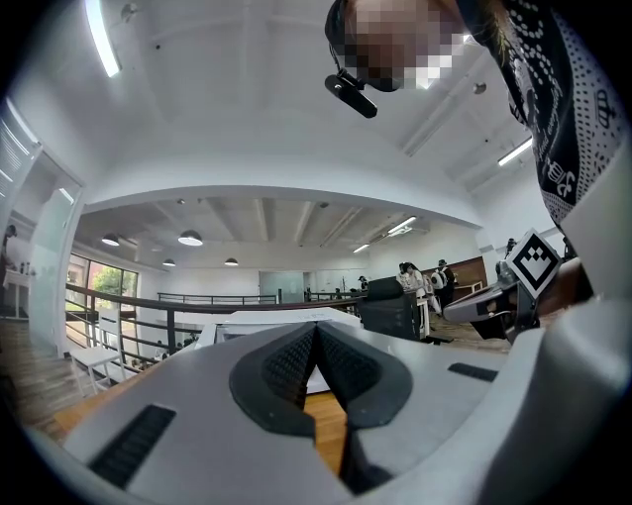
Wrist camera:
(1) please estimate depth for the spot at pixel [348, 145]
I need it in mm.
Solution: 1945 mm
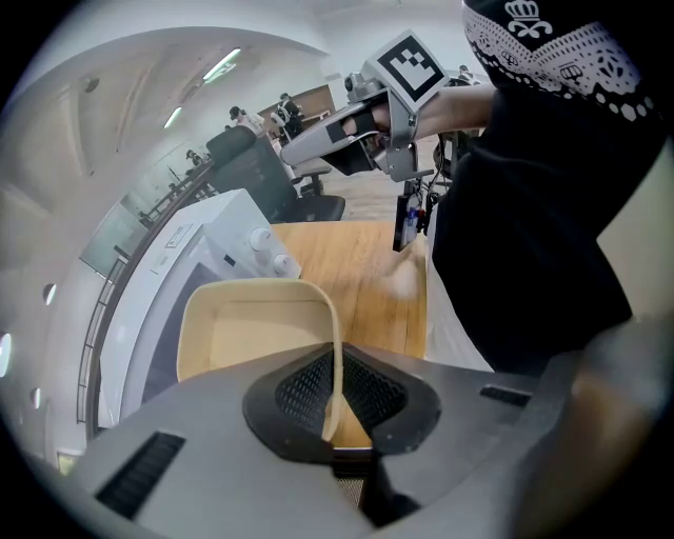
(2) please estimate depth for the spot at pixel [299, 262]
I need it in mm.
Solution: 435 mm
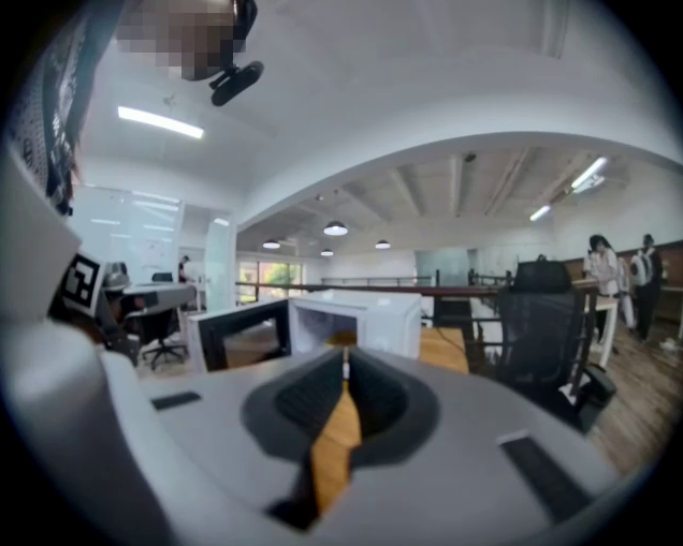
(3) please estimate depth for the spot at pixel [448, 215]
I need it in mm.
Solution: 4894 mm
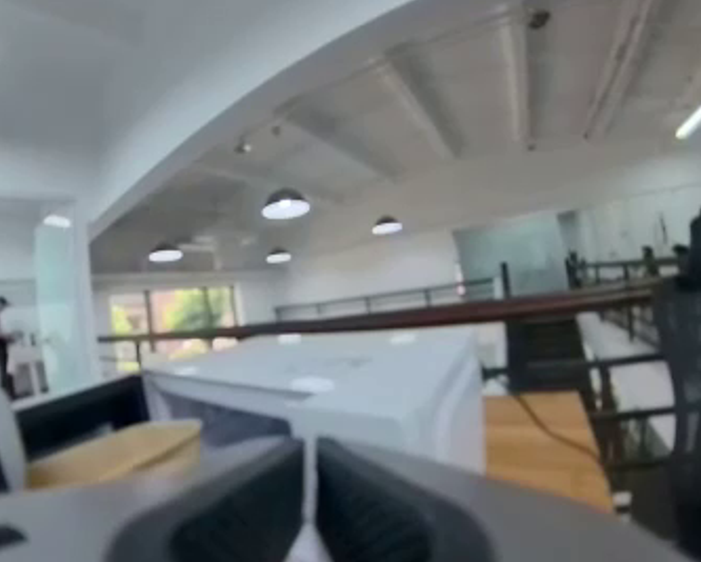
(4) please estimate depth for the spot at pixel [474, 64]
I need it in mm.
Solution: 3408 mm
